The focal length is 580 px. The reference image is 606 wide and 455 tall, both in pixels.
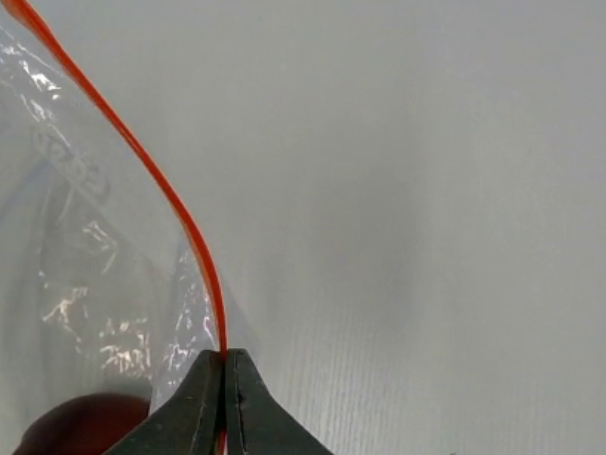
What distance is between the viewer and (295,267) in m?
0.351

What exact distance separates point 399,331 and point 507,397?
76 millimetres

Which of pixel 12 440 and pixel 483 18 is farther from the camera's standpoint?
pixel 483 18

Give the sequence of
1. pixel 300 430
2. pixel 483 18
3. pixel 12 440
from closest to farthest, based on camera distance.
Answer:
pixel 300 430 < pixel 12 440 < pixel 483 18

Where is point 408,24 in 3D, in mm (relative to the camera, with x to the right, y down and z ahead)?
(66, -130, 396)

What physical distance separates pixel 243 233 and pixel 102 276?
0.287 feet

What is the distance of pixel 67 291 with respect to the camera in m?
0.327

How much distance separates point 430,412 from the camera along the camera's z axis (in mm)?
344

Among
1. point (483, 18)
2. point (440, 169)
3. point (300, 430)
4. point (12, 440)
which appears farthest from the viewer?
point (483, 18)

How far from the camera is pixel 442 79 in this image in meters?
0.391

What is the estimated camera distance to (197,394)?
4.13 inches

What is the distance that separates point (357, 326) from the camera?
13.74 inches

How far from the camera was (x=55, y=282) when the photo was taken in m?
0.327

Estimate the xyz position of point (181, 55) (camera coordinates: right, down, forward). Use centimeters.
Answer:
(-7.7, -10.7, 36.9)

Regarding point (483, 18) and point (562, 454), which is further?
point (483, 18)

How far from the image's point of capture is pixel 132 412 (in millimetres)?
267

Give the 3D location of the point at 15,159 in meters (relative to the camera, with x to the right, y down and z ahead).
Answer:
(-0.173, -0.042, 0.338)

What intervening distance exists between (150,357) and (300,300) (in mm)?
94

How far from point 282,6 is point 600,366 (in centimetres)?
29.9

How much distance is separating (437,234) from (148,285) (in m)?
0.178

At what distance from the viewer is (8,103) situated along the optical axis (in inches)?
13.49

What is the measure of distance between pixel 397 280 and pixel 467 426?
95mm

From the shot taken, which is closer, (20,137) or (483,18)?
(20,137)
